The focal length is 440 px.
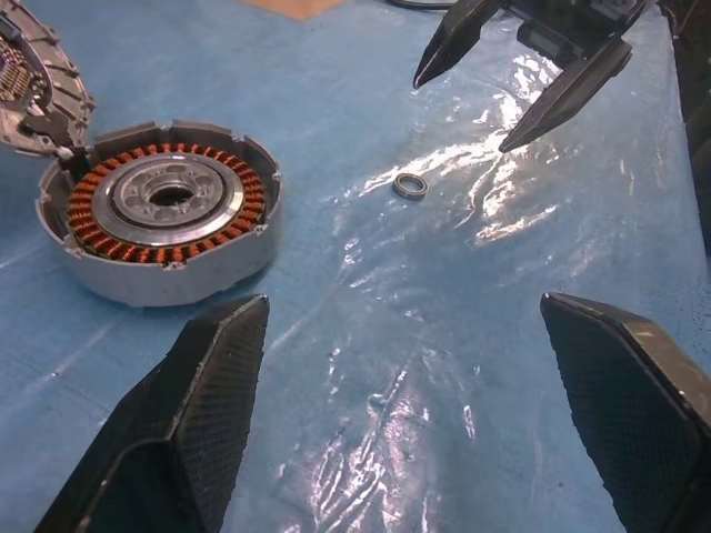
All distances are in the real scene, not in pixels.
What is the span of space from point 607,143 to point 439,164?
154 millimetres

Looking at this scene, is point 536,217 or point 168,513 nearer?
point 168,513

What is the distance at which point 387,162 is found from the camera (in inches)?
10.73

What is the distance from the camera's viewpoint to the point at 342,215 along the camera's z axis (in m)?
0.234

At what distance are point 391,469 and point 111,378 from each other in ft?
0.348

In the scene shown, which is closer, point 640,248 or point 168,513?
point 168,513

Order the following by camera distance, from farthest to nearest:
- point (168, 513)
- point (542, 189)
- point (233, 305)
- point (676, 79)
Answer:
1. point (676, 79)
2. point (542, 189)
3. point (233, 305)
4. point (168, 513)

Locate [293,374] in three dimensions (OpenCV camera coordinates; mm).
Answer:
(-25, 41, 170)

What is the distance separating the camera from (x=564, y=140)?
1.072ft

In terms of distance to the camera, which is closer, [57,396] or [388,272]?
[57,396]

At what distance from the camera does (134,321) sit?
17.4 cm

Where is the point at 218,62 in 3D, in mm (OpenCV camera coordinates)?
(-107, -159, 328)

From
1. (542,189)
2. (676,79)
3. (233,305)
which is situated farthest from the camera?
(676,79)

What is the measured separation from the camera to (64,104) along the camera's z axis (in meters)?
0.187

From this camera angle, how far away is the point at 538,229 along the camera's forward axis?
0.823 ft

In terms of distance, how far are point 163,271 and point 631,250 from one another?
246mm

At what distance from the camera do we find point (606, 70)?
0.685 ft

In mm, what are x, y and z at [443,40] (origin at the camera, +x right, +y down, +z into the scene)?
(43, -118, 220)

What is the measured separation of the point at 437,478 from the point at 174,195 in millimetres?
153

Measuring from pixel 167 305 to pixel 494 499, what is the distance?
0.477 ft

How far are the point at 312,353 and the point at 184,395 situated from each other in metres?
0.114

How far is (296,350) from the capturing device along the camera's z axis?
0.580 feet

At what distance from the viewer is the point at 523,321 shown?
203mm
